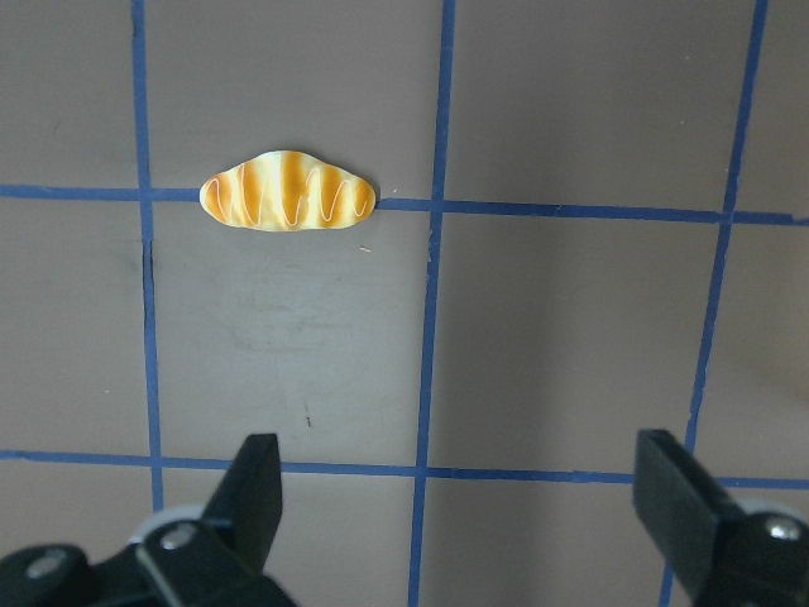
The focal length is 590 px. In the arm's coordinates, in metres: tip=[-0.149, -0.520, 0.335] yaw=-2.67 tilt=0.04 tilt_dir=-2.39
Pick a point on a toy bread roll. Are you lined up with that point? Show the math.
Toy bread roll: at (288, 190)
Spot straight below the gripper: (421, 270)
Offset right in the image ≈ -0.099 m
Offset up in the image ≈ 0.067 m
Image right, in the arm's axes = (cos(yaw), sin(yaw)) = (cos(-2.67), sin(-2.67)) = (-0.891, -0.454)
Image up, in the arm's axes = (-sin(yaw), cos(yaw)) = (0.454, -0.891)
Move = offset right × image right + offset up × image up = -0.099 × (-0.891, -0.454) + 0.067 × (0.454, -0.891) = (0.119, -0.015) m
New position = tip + move = (-0.149, -0.520) + (0.119, -0.015) = (-0.030, -0.535) m
Length of the move = √(0.119² + (-0.015)²) = 0.120 m
Lined up (within 0.02 m)? 0.120 ≥ 0.02, so no
